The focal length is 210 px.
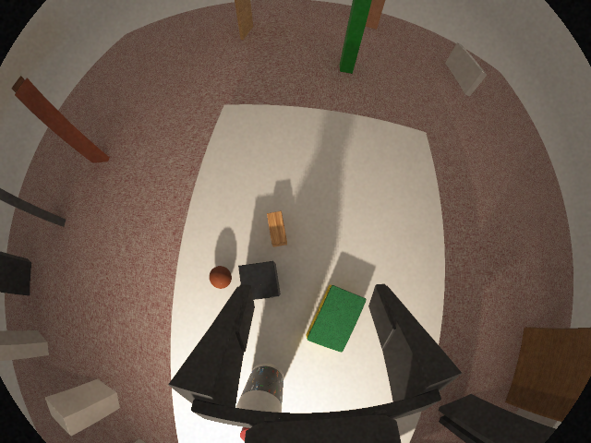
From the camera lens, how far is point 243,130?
0.474 m

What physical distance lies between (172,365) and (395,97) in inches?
80.77

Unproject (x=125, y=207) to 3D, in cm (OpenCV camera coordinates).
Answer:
(-114.7, -9.6, 106.7)

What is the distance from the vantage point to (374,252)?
0.399 meters

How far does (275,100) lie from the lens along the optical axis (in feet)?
4.306

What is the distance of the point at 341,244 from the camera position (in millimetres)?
402

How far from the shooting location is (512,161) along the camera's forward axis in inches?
51.79

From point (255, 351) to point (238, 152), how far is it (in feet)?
1.407

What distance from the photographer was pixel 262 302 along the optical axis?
36.8 cm

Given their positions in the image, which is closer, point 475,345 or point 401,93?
point 475,345

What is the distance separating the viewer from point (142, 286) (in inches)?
36.96

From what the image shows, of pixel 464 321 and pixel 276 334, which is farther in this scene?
pixel 464 321

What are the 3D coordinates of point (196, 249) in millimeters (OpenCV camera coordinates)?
(-204, 58, 391)

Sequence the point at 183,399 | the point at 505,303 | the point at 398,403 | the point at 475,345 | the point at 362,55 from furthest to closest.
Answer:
the point at 362,55
the point at 505,303
the point at 475,345
the point at 183,399
the point at 398,403

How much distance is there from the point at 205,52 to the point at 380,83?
6.003 ft

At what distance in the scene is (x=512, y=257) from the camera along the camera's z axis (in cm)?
103.1

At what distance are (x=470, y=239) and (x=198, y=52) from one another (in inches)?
120.69
